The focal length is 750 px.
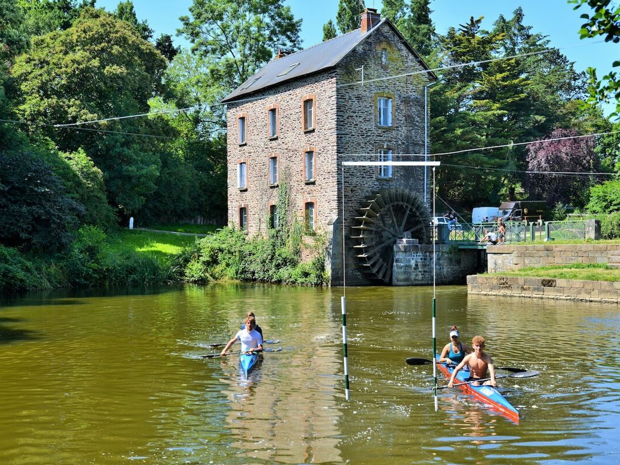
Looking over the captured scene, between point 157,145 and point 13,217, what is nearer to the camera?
point 13,217

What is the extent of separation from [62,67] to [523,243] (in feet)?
96.5

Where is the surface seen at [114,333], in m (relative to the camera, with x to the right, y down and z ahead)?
(-5.14, 2.66, 19.81)

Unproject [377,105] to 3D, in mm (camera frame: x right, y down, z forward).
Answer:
(3460, -6461, 38120)

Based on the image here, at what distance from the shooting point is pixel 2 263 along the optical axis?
33.3 m

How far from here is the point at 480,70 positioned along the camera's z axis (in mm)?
60785

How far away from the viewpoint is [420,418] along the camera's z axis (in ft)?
34.8

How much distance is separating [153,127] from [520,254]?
1154 inches

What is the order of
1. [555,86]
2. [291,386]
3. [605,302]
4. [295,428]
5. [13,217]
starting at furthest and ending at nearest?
[555,86] > [13,217] > [605,302] > [291,386] > [295,428]

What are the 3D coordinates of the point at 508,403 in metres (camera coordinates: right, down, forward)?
(2.86, 2.47, 10.77)

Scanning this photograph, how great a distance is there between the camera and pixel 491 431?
32.7 feet

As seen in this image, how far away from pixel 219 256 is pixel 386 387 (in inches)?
1187

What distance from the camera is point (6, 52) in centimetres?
4568

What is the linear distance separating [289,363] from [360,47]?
25.2 m

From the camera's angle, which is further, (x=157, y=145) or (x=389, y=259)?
(x=157, y=145)

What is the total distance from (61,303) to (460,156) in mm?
35615

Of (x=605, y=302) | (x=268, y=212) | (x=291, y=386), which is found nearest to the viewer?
(x=291, y=386)

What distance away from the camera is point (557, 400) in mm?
11528

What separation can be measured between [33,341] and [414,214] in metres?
23.4

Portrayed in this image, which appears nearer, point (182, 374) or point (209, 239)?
point (182, 374)

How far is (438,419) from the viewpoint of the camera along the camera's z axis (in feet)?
34.8

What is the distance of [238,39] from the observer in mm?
57471

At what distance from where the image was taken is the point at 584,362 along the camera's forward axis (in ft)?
48.0
